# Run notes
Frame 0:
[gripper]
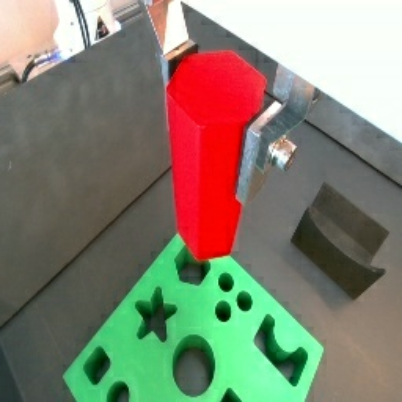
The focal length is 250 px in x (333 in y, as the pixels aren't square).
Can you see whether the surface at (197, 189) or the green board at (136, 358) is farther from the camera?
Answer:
green board at (136, 358)
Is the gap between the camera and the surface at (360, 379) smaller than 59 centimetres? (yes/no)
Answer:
yes
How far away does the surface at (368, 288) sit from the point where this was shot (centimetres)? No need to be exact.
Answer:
37
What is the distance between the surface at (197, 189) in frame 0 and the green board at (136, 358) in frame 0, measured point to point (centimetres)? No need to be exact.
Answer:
24
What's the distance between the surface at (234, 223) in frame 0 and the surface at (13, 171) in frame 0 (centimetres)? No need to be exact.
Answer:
33
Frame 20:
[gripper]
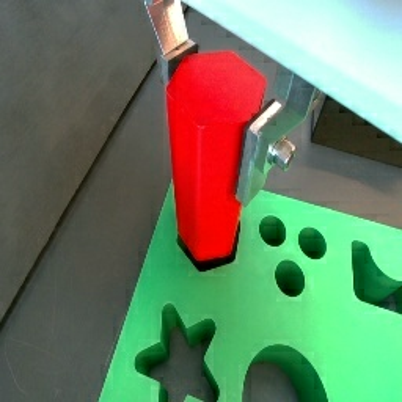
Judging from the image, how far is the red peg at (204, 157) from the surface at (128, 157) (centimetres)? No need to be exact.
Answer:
21
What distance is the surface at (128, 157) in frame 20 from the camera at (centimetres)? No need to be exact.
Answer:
31
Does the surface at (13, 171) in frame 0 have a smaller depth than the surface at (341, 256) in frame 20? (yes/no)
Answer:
no
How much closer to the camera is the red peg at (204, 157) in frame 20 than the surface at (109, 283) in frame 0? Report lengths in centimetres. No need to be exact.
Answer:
28
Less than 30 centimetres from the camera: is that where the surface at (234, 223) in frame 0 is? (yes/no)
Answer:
yes
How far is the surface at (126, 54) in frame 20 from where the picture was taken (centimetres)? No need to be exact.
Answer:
36
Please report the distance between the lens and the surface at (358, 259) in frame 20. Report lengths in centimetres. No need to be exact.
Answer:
21
